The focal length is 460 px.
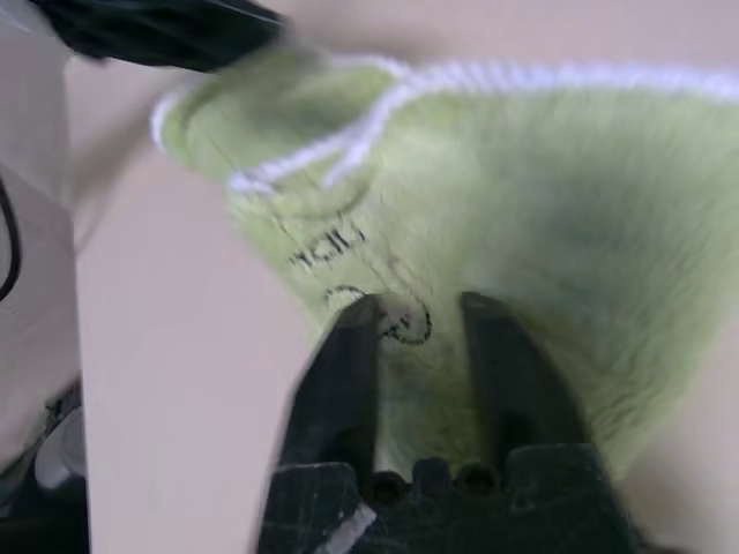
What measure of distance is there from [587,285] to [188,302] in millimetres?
166

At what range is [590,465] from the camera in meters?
0.07

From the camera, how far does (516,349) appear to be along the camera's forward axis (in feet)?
0.32

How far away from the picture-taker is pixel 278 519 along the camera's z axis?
0.06m

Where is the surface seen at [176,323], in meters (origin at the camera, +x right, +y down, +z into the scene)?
(-0.084, 0.021, 0.204)

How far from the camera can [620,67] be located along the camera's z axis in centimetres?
20.2

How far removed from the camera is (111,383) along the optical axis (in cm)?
19.8

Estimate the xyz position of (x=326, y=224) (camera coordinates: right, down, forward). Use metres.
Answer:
(-0.012, -0.017, 0.146)

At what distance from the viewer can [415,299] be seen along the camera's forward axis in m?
0.14

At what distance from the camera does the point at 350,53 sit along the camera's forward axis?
285mm

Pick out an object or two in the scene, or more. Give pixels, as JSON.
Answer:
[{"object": "small embroidered motif", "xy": [386, 315]}]

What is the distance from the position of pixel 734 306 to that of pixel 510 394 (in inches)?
3.07

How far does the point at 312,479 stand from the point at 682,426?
102mm

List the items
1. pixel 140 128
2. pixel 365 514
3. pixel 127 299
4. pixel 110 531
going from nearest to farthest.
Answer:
pixel 365 514 < pixel 110 531 < pixel 127 299 < pixel 140 128

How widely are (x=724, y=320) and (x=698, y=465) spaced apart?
0.04 m

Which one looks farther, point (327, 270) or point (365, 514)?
point (327, 270)

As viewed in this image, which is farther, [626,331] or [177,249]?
[177,249]

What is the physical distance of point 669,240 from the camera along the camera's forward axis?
12.0 centimetres
